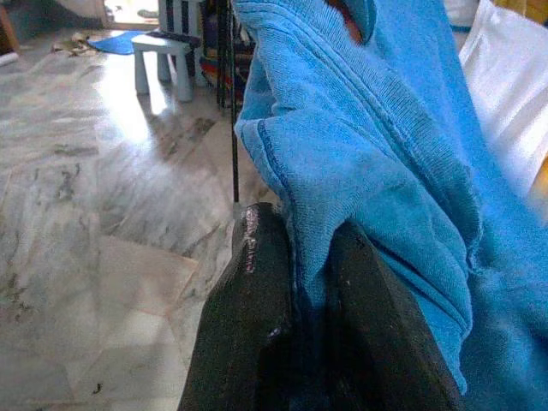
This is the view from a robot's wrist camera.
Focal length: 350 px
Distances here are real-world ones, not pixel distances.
| the spot at (240,296) to the spot at (234,175) dist | 112.5 cm |
| which nearer the spot at (288,62) or the spot at (240,296) | the spot at (240,296) |
| the spot at (539,72) vs the spot at (257,19) nearer | the spot at (257,19) |
